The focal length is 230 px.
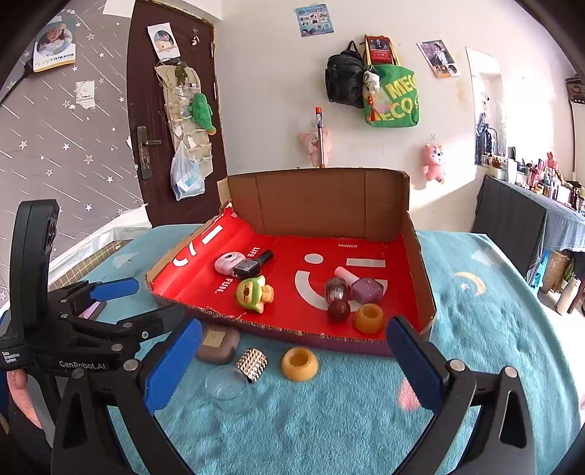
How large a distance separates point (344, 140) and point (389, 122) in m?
0.319

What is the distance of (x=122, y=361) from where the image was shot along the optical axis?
81 mm

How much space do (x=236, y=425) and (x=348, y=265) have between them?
0.933 ft

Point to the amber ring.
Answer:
[299, 363]

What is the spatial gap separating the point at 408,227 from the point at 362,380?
22.9 centimetres

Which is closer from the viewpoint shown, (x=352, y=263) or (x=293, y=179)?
(x=352, y=263)

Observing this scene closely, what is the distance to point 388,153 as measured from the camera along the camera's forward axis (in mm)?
1205

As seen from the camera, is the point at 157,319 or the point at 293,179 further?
the point at 293,179

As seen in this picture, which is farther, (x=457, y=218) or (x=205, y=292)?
(x=457, y=218)

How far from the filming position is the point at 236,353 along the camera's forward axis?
23.0cm

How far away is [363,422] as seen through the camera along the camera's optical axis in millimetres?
147

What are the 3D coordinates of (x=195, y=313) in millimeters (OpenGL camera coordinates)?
(-121, -74, -253)

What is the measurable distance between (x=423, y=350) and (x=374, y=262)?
0.973 feet

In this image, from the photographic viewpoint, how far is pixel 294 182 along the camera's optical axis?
40.7cm

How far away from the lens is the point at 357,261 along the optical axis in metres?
0.366

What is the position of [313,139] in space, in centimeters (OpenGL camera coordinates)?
(12.5, 68.6, -121.5)

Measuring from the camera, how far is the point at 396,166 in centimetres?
123.4

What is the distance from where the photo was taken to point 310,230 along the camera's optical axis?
1.468 feet
